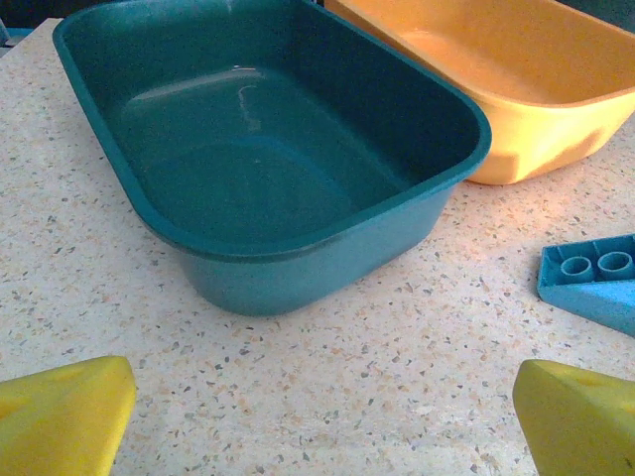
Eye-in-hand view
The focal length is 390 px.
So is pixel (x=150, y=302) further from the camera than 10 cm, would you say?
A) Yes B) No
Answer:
A
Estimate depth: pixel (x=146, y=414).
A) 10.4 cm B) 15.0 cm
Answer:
B
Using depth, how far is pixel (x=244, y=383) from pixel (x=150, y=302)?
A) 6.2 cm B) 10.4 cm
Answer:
A
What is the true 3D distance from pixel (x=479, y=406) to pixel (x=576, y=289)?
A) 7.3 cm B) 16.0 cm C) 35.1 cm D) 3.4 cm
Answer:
A
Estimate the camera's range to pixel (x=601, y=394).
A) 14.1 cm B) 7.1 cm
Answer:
B
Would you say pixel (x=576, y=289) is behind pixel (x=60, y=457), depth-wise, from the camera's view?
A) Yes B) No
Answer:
A
